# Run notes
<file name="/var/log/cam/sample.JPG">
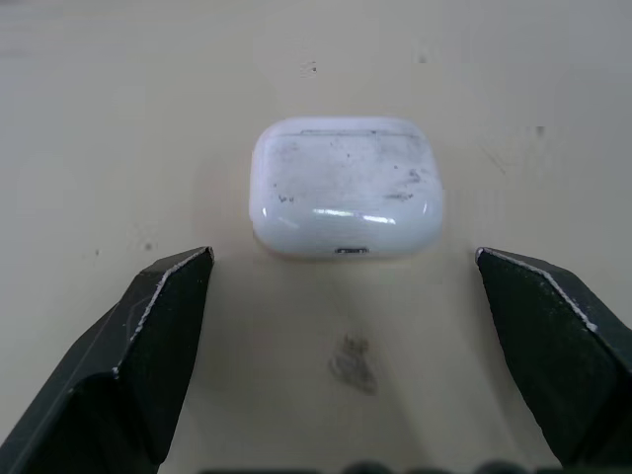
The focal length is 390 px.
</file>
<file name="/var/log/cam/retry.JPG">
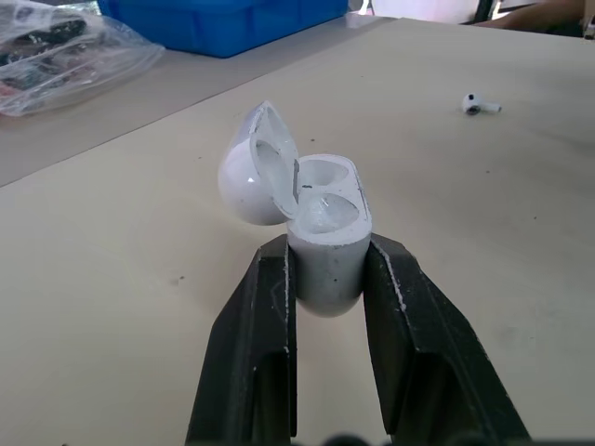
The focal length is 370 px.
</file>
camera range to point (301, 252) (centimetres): 8.1
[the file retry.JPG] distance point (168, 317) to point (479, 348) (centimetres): 10.9
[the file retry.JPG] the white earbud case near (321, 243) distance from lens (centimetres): 7.8
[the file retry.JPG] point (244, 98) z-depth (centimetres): 31.9
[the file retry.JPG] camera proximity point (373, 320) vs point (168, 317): point (373, 320)
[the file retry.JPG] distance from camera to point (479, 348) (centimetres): 6.2
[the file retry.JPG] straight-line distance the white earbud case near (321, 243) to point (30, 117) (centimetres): 30.8
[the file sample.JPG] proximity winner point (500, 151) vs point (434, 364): point (434, 364)
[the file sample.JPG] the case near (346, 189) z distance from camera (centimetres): 9.6
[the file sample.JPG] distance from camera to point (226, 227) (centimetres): 10.2
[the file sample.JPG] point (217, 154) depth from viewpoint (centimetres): 11.5
